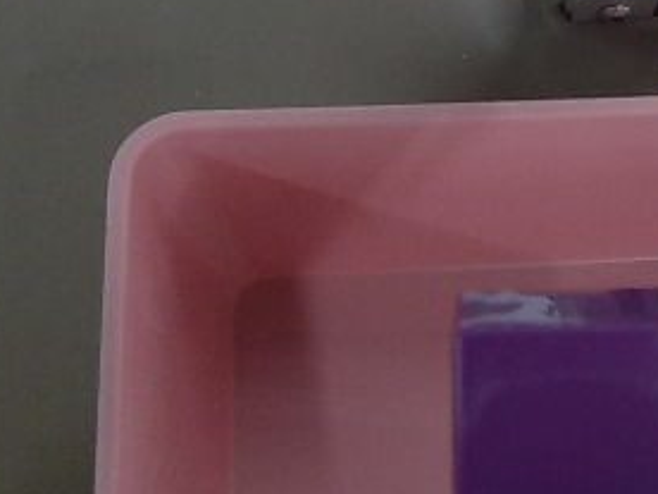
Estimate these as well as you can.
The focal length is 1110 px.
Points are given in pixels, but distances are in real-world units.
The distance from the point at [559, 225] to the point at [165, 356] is 109 mm.
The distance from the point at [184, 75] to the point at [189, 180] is 103 mm.
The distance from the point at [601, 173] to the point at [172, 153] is 99 mm.
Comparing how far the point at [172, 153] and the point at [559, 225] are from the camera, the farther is the point at [559, 225].
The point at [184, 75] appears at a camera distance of 348 mm.
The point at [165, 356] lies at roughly 253 mm from the camera.
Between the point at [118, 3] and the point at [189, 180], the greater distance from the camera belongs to the point at [118, 3].
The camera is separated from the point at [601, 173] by 260 mm.
